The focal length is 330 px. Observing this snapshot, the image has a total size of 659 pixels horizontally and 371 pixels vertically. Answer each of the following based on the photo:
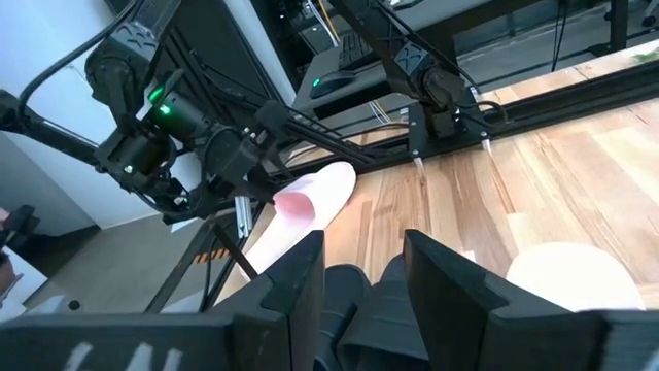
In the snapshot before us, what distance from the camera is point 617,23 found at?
219.1 cm

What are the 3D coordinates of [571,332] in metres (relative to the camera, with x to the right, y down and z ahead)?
(0.029, 0.018, 0.041)

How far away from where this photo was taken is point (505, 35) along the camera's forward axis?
10.841 feet

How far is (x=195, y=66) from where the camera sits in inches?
21.09

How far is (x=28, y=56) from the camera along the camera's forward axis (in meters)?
2.392

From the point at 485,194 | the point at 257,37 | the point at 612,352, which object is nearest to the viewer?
the point at 612,352

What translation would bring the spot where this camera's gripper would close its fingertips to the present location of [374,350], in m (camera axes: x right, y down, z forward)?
(0.014, 0.086, 0.103)

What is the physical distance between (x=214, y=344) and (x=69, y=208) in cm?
454.6

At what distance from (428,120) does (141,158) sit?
420 mm

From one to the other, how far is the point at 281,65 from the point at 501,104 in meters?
3.099

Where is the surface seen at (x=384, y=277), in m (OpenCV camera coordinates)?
(0.042, 0.078, 0.286)

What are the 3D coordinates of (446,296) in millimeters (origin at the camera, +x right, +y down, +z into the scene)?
(25, 24, 74)

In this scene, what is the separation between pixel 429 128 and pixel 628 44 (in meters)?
2.777

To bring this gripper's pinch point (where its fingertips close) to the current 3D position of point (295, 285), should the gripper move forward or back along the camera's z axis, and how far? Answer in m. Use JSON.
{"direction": "back", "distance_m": 0.042}

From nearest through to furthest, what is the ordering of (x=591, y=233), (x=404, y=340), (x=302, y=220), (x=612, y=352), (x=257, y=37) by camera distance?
(x=612, y=352) < (x=404, y=340) < (x=591, y=233) < (x=302, y=220) < (x=257, y=37)

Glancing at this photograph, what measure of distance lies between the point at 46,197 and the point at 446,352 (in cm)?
458.1

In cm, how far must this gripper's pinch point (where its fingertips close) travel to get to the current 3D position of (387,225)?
36.7

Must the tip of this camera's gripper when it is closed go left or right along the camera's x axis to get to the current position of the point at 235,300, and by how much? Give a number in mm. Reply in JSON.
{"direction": "left", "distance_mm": 29}

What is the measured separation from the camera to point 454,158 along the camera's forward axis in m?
0.534

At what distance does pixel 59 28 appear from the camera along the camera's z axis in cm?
232.1

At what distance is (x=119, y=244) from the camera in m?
3.237

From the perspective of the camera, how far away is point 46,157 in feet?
10.521

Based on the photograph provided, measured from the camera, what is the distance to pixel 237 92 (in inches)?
22.55

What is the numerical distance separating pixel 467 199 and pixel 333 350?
11.77 inches

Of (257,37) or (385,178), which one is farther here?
(257,37)

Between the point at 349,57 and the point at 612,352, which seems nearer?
the point at 612,352

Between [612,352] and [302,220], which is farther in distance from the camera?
[302,220]
